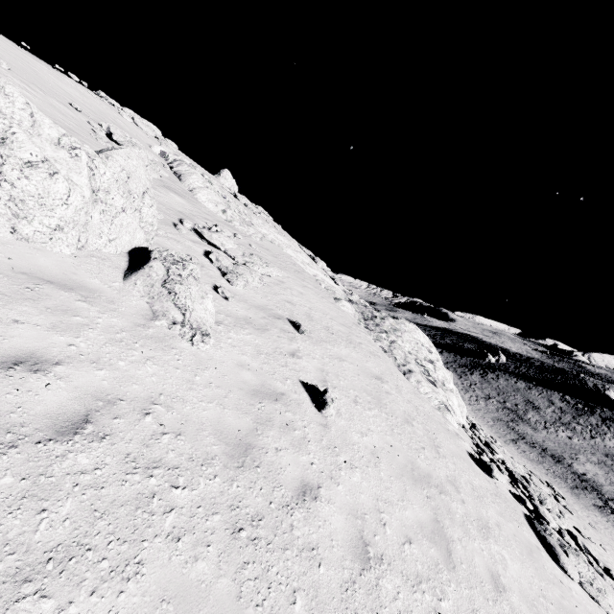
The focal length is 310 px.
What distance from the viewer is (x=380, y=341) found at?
659 inches

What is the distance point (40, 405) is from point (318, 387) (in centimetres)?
560

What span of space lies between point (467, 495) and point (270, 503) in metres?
6.60

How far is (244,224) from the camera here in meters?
19.5

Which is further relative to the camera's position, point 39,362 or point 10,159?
point 10,159

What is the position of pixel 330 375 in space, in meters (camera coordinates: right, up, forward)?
(0.69, -2.00, 8.97)

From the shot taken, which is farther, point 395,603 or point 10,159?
point 10,159

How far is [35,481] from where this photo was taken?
293 cm

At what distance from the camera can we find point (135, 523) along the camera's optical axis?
311cm

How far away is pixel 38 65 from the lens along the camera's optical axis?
17.7 m

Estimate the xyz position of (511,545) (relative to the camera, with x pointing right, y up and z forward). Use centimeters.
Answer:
(500, -582, 749)

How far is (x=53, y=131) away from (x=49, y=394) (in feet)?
18.3

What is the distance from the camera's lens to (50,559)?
8.36 feet

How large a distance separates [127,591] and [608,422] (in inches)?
3049

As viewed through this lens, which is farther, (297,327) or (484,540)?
(297,327)

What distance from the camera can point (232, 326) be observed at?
25.8 ft

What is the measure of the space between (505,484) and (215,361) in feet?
41.5

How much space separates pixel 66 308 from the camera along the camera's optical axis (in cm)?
500

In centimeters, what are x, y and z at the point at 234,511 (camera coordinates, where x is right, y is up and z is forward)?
(-90, -254, 381)

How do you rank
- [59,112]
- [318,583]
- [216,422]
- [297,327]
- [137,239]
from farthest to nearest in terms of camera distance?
1. [59,112]
2. [297,327]
3. [137,239]
4. [216,422]
5. [318,583]

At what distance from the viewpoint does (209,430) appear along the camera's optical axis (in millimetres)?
4656

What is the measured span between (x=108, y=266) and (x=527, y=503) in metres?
15.2

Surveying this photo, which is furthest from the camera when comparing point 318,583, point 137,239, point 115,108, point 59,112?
point 115,108
